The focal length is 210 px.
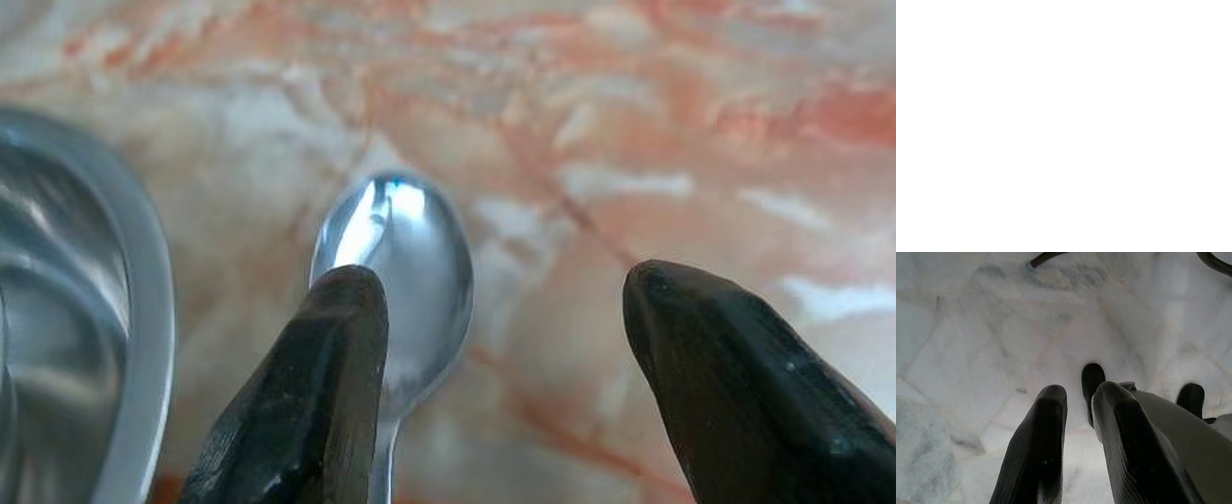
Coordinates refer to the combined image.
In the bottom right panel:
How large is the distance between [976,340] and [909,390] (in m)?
0.278

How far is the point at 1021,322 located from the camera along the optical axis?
63.8 cm

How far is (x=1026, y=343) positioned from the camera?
642 mm

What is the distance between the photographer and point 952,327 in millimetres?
652

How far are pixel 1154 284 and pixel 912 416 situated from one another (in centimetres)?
85.7

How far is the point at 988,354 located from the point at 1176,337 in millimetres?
572

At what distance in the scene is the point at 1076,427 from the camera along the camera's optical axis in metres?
0.650

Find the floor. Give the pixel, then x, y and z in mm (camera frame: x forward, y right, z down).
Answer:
(974,330), at (649, -281, -142)

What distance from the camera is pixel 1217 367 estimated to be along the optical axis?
2.051 ft

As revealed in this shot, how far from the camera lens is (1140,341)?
62.8 centimetres

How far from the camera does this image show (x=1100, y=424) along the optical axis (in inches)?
3.67

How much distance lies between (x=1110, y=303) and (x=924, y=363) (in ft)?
1.984

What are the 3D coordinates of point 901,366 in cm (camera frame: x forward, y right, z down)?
(66.9, -52.4, -3.3)

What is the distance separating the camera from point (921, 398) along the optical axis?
0.674m

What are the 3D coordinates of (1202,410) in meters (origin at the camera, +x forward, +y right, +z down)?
(0.632, 0.411, 0.100)

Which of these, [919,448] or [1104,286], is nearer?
[1104,286]
